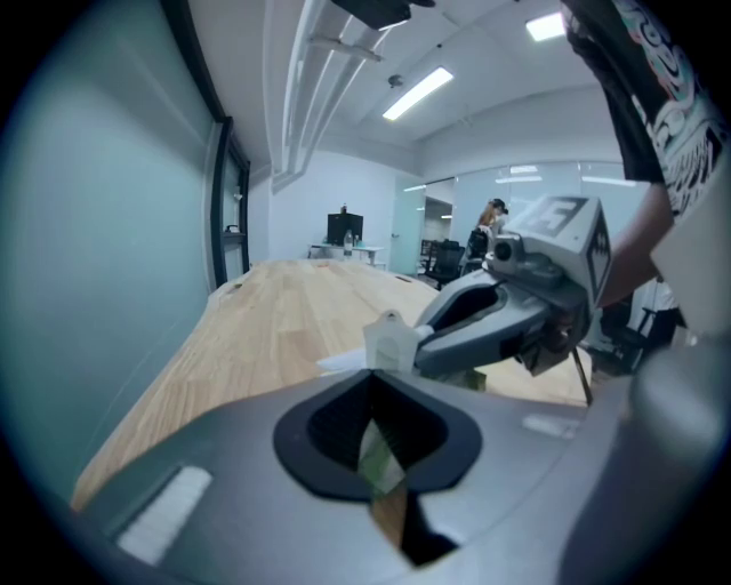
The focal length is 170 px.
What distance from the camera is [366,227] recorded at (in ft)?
11.332

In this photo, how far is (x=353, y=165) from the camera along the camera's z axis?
9.758 ft

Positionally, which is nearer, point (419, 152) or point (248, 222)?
point (248, 222)

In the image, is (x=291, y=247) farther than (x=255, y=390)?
Yes

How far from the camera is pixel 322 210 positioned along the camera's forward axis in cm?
297.3

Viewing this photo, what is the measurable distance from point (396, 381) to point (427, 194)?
4.778 meters

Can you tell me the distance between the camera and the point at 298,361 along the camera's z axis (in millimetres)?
231

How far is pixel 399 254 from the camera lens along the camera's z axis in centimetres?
401.9

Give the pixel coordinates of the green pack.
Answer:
[377,457]

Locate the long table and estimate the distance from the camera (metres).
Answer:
(286, 320), 0.344 metres

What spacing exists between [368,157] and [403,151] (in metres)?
0.989

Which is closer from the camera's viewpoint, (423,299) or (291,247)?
(423,299)

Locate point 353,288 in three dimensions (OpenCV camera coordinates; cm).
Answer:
(-5.2, 0.5, 60.7)

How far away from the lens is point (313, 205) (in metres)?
2.874

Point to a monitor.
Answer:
(345, 226)

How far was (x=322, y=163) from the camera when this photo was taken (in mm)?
2720

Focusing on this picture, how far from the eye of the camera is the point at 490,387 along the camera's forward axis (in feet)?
0.645

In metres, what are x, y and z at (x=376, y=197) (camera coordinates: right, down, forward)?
(0.167, -1.884, 3.371)

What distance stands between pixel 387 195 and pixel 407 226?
861mm

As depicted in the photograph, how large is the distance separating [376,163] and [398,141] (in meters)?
0.902
